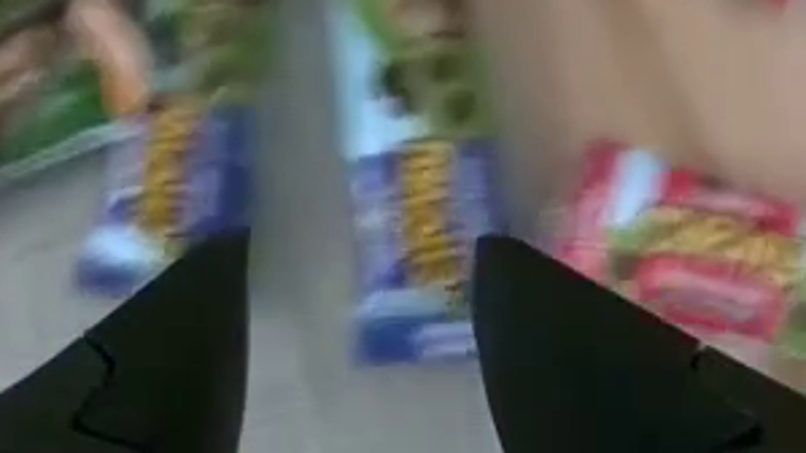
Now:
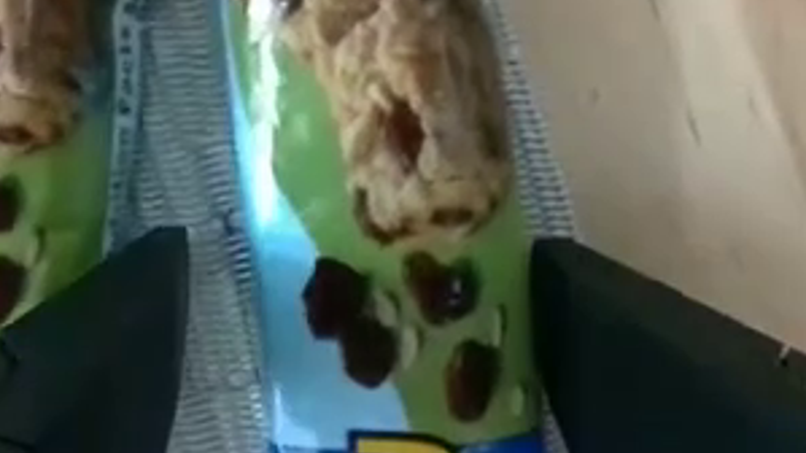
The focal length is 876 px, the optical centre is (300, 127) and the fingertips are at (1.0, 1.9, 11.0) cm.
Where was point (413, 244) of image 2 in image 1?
[425, 48]
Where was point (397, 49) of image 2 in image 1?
out of view
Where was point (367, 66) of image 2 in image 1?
out of view
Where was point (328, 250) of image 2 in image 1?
[383, 55]
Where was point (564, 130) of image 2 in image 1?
[496, 11]
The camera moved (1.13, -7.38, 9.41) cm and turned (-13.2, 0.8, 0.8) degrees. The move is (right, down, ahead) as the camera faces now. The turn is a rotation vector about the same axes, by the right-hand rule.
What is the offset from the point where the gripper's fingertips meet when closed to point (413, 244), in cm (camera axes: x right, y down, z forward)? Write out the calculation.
Match in image 1: (425, 48)
Lens distortion: small
Corrected for the turn = (425, 48) rotated by (13.2, -0.8, -0.8) degrees = (416, -165)
Parallax in y = -165 - 244 = -409 px
Pixels from centre = -165 - 127 = -292 px
Depth = (focal length * move down - pixels from centre * move ahead) / parallax = (876 * (-7.38) - (-292) * 9.41) / (-409) = (-6464.88 - (-2747.72)) / (-409) = -3717.16 / (-409) = 9.1 cm
Right of the camera = (x - centre x) * depth / focal length = (413 - 300) * 9.1 / 876 = 1.2 cm
Down from the camera = (y - centre y) * depth / focal length = (244 - 127) * 9.1 / 876 = 1.2 cm
From the fingertips = (right, down, depth) - fingertips = (1.2, 1.2, 9.1) - (1.0, 1.9, 11.0) = (0.2, -0.7, -1.9) cm
Between the fingers? maybe
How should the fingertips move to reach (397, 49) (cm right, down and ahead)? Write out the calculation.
Match in image 1: out of view, so can't triangulate
Depth ~ 9.2 cm
Right of the camera = (x - centre x) * depth / focal length = (397 - 300) * 9.2 / 876 = 1.0 cm
Down from the camera = (y - centre y) * depth / focal length = (49 - 127) * 9.2 / 876 = -0.8 cm
From the fingertips = (right, down, depth) - fingertips = (1.0, -0.8, 9.2) - (1.0, 1.9, 11.0) = (0.0, -2.7, -1.8) cm
Between the fingers? no
